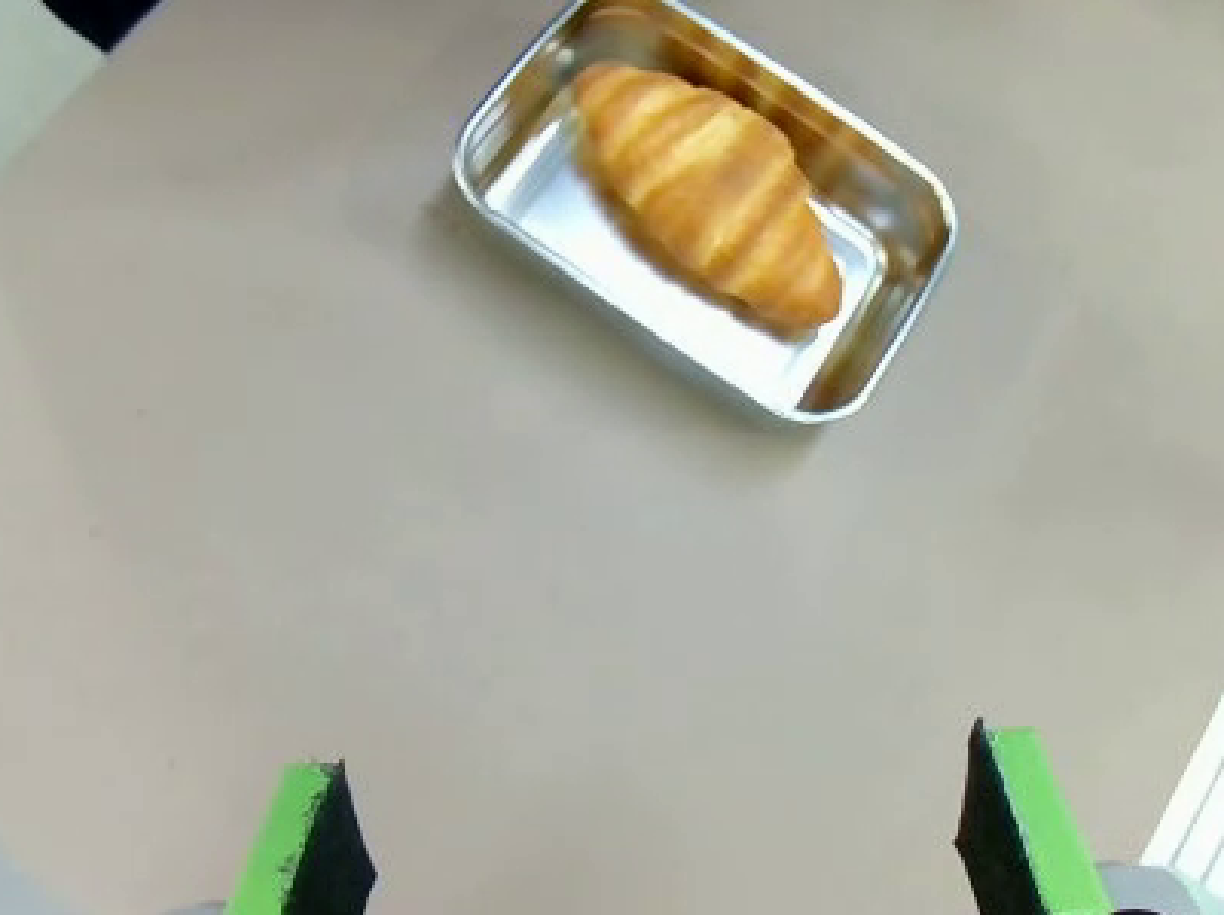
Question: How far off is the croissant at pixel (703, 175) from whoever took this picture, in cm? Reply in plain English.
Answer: The depth is 43.6 cm.

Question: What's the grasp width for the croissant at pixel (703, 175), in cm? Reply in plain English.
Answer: My estimate is 7.1 cm.

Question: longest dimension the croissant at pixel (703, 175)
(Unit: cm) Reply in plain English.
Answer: around 14.6 cm

